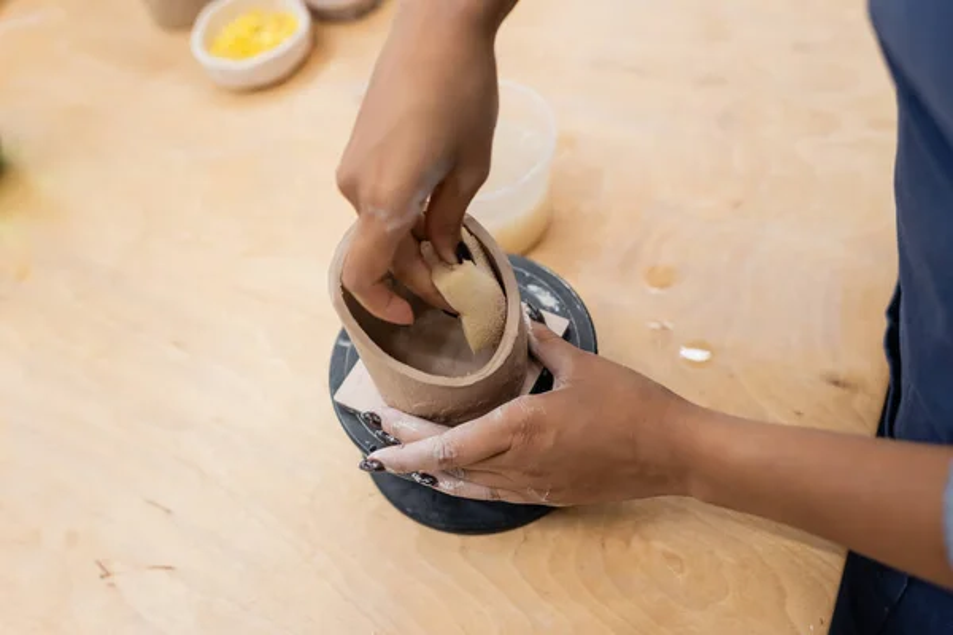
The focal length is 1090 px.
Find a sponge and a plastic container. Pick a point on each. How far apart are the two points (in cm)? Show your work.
Sponge: pixel (470, 294), depth ≈ 51.0 cm
Plastic container: pixel (518, 170), depth ≈ 67.4 cm
Gap across the image ≈ 8.5 cm
Depth gap = 67.4 − 51.0 = 16.4 cm
Distance = √(gap across the image² + depth gap²) = √(8.5² + 16.4²) = 18.5 cm
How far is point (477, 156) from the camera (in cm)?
49.9
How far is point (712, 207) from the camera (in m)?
0.65
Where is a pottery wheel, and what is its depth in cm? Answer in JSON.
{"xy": [447, 504], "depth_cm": 56.4}
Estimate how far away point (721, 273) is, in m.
0.62
